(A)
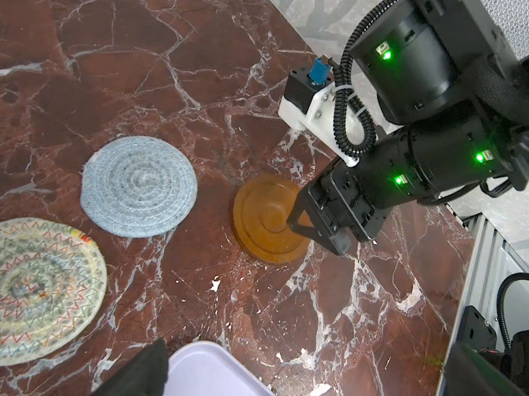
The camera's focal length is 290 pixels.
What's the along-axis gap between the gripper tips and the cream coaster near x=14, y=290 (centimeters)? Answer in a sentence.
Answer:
Along the gripper's pointing direction, the cream coaster near x=14, y=290 lies ahead of the fingertips by 11.4 centimetres.
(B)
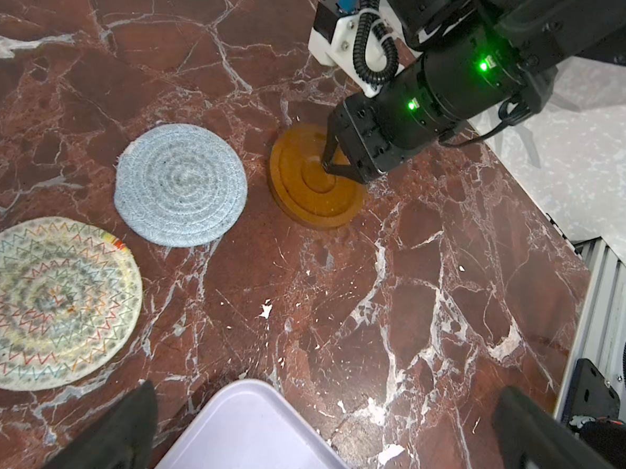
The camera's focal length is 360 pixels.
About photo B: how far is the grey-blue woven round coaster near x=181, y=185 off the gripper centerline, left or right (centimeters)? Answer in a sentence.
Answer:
The lateral offset of the grey-blue woven round coaster near x=181, y=185 from the gripper fingertips is 11.9 centimetres to the left.
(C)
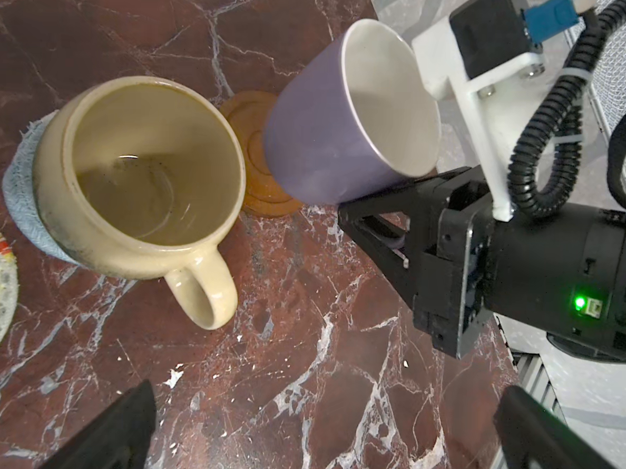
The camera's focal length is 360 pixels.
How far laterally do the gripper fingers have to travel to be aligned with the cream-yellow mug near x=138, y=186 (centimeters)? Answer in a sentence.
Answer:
The left/right gap between the gripper fingers and the cream-yellow mug near x=138, y=186 measures 12.7 centimetres to the left.
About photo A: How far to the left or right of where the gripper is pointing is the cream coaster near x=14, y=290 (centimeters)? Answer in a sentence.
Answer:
The off-center distance of the cream coaster near x=14, y=290 from the gripper centerline is 22.5 centimetres to the left.
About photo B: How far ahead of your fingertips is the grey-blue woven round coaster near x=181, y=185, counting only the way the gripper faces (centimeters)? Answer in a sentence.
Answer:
Counting only the direction the gripper points, the grey-blue woven round coaster near x=181, y=185 is ahead of the jaw tips by 21.7 centimetres.
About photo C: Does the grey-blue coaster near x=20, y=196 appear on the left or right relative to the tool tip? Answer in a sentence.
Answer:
Horizontally, the grey-blue coaster near x=20, y=196 is offset from the gripper to the left.
